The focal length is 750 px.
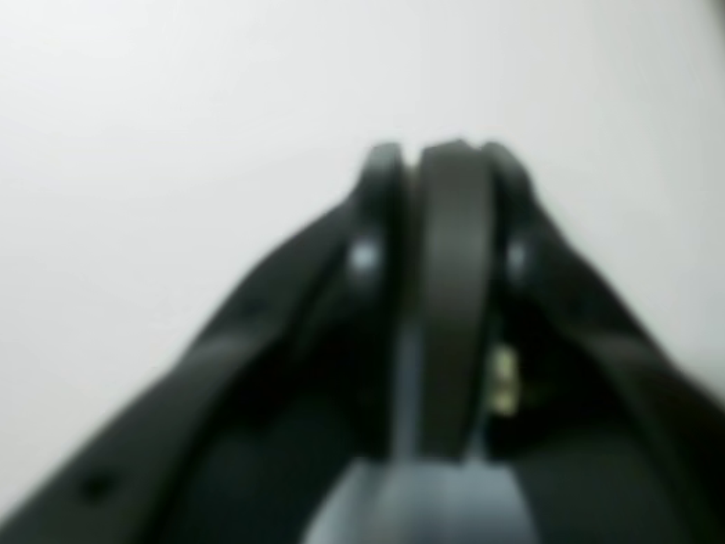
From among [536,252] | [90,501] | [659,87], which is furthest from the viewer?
[659,87]

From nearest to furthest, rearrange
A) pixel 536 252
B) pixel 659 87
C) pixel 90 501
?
1. pixel 90 501
2. pixel 536 252
3. pixel 659 87

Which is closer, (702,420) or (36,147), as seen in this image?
(702,420)

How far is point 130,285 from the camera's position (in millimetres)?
125

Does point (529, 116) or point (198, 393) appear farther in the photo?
point (529, 116)

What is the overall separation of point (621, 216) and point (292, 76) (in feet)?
0.202

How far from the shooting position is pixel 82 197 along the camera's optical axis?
12.2cm

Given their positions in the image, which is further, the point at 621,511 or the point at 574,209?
the point at 574,209

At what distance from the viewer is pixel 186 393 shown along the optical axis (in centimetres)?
7.4

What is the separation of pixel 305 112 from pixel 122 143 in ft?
0.094

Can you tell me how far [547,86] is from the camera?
0.409ft

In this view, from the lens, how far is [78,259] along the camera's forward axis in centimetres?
12.4

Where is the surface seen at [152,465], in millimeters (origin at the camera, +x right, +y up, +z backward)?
(-17, -16, -65)

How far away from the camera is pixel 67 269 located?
0.406 feet

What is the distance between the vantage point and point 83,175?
12.1cm

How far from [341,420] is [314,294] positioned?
0.069 feet

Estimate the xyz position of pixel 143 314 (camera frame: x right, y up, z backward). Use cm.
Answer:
(-3.5, -0.7, -12.6)

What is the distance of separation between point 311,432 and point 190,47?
64 mm

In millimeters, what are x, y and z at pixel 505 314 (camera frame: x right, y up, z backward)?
(19, -6, -97)

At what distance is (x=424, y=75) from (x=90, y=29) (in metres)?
0.052

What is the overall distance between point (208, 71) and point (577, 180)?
6.4 cm

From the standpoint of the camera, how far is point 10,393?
0.127 m

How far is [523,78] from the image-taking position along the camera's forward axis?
12.4cm
